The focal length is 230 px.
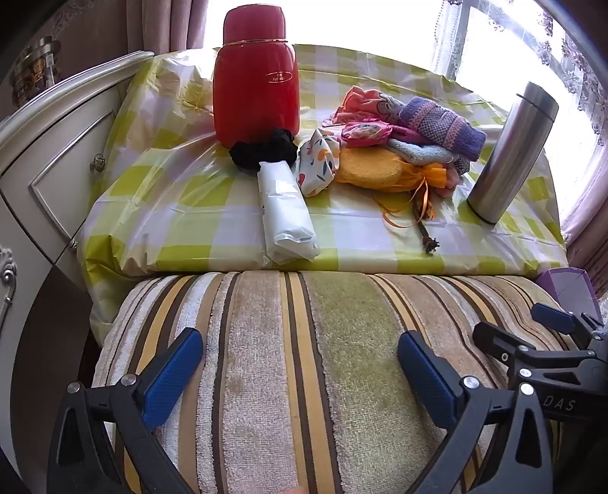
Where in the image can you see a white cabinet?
(46,171)

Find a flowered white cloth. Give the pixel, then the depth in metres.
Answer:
[319, 163], 0.225 metres

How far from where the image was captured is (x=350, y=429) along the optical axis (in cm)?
7.3

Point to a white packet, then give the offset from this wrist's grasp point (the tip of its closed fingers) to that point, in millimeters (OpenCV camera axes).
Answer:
[285, 213], offset (-11, -74, 53)

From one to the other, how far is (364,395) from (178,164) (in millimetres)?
328

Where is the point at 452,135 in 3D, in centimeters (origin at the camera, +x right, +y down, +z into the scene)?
(20.5, -17.0, 23.1)

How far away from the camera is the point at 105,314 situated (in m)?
0.19

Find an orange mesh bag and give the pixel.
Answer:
[372, 171]

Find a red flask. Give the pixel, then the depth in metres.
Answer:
(255, 76), 0.227 metres

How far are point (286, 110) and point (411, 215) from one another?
0.22m

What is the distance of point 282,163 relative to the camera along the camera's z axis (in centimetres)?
24.3

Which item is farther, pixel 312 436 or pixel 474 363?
pixel 474 363

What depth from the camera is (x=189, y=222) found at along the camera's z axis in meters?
0.22

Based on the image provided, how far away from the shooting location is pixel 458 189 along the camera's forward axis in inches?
11.67

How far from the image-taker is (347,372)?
0.10m

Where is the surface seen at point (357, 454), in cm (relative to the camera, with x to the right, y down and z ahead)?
(2.2, 7.2, 6.4)

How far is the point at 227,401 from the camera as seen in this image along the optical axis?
8.4 centimetres

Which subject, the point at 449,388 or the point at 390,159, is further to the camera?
the point at 390,159

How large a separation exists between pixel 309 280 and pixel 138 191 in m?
0.22

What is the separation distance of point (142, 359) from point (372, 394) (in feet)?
0.41

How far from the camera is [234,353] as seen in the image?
0.344 feet

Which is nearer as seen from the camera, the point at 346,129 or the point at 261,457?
the point at 261,457

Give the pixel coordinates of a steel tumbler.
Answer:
(509,152)
